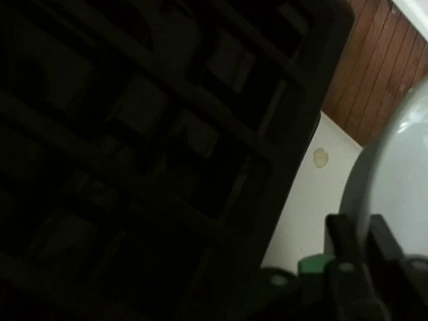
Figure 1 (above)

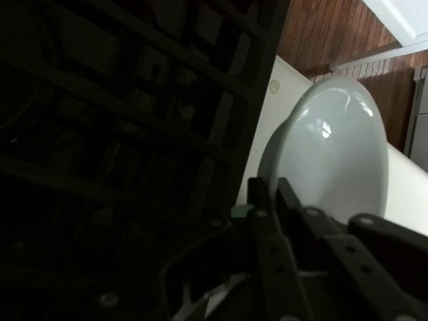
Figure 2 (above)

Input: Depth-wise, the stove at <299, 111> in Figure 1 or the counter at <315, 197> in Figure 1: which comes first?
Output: the stove
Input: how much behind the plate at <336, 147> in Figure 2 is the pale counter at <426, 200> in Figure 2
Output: 28 centimeters
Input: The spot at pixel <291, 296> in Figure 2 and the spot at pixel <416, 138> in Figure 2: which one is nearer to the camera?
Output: the spot at pixel <291, 296> in Figure 2
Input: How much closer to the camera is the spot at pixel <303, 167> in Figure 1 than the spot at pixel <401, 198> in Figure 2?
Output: 14 centimeters
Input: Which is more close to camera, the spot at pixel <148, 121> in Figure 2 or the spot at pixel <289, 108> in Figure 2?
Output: the spot at pixel <148, 121> in Figure 2
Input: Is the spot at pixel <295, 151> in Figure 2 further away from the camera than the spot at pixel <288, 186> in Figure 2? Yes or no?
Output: yes
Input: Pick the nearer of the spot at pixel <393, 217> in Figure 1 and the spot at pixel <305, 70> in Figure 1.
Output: the spot at pixel <393, 217> in Figure 1
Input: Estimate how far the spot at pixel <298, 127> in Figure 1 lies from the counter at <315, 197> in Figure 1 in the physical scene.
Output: 6 centimeters
